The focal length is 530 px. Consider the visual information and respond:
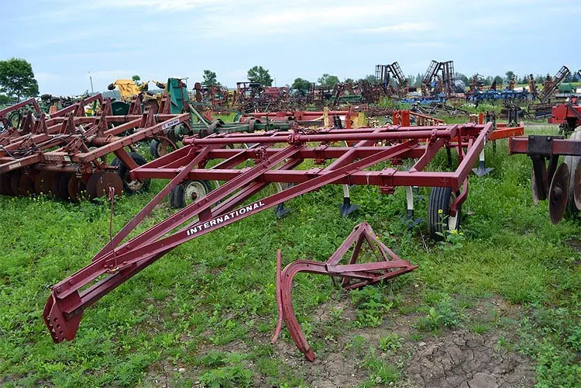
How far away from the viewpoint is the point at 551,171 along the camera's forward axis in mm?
4379

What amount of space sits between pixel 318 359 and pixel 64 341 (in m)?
1.96

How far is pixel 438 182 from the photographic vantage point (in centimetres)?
430

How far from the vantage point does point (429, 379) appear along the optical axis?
3.31 metres

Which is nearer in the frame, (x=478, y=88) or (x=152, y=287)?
(x=152, y=287)

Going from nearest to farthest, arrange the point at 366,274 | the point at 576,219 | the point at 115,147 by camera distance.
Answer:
1. the point at 366,274
2. the point at 576,219
3. the point at 115,147

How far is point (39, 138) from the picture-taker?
8.88 m

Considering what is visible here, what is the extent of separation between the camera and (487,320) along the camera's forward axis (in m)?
3.96

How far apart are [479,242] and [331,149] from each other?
1821 millimetres

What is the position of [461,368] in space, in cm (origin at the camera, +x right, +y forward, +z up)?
(110, 341, -112)

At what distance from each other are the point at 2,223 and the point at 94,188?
133cm

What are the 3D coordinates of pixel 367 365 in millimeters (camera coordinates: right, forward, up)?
(504, 3473, -1116)

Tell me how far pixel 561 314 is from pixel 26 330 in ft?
13.7

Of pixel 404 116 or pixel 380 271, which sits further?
pixel 404 116

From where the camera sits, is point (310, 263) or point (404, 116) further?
point (404, 116)

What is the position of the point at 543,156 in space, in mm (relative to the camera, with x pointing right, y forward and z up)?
(2013, 4230, 299)

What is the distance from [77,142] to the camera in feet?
25.6

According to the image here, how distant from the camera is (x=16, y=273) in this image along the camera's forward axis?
565 cm

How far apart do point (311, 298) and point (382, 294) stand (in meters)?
0.60

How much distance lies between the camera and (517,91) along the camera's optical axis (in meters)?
31.5

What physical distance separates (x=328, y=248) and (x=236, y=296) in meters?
1.30

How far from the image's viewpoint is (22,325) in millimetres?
4520

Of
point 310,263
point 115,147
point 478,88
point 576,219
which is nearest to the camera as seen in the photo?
point 310,263
